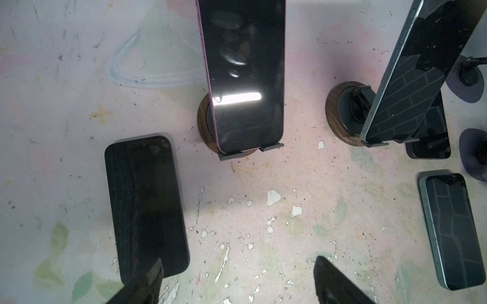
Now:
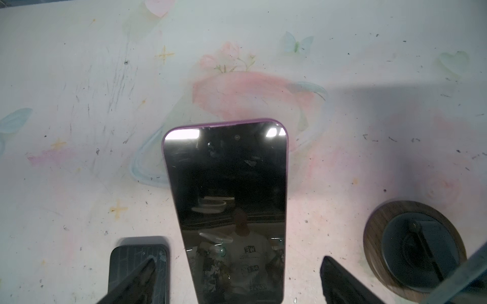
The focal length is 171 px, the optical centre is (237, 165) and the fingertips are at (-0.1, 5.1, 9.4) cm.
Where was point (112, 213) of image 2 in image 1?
[95, 119]
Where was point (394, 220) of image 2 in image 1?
[343, 92]
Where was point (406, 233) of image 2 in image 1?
[351, 99]
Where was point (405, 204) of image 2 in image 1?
[349, 82]
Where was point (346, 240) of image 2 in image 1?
[314, 114]
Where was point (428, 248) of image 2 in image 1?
[365, 99]
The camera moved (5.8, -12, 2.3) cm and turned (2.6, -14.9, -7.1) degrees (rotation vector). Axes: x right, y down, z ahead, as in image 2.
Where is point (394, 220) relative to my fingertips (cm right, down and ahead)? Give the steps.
Same point in image 1: (343, 92)
Lens distortion: small, but non-square pixels can throw off triangulation
Depth ≈ 18.1 cm
Right of the camera ≈ 16.8 cm
Down from the camera ≈ 5.3 cm
From the fingertips = (right, down, depth) − fingertips = (16.8, 5.3, 18.1) − (-0.1, 5.1, 9.4) = (16.9, 0.2, 8.7) cm
If I closed now, would that point be between the fingertips? no
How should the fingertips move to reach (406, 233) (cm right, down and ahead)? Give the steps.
Same point in image 1: (351, 99)
Lens distortion: small, but non-square pixels can throw off triangulation
Depth ≈ 17.6 cm
Right of the camera ≈ 17.6 cm
Down from the camera ≈ 6.5 cm
From the fingertips = (right, down, depth) − fingertips = (17.6, 6.5, 17.6) − (-0.1, 5.1, 9.4) = (17.7, 1.4, 8.2) cm
If I closed now, would that point be between the fingertips? no
